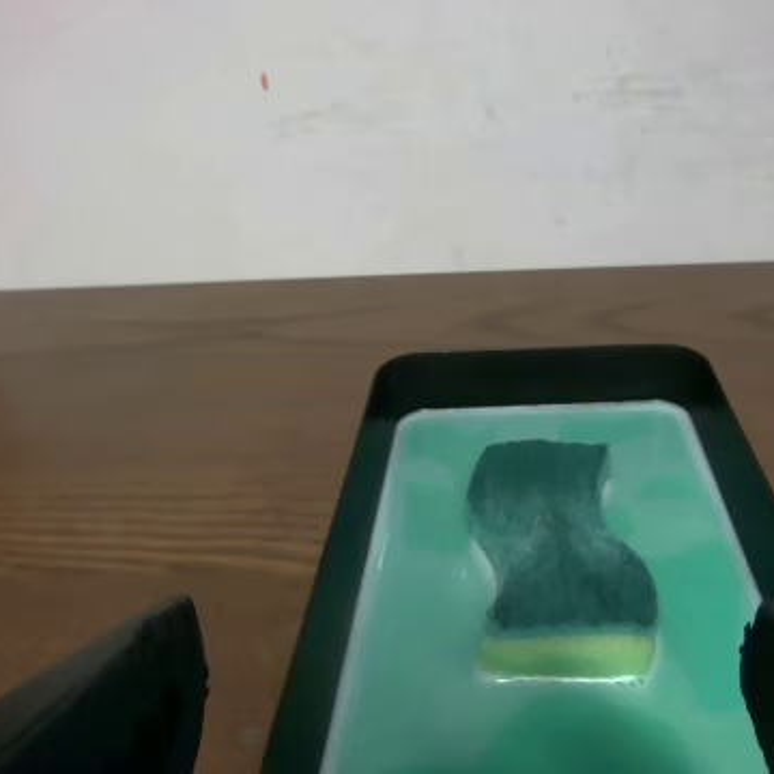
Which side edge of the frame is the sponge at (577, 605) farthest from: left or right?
left
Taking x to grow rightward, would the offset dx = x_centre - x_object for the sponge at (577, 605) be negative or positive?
negative
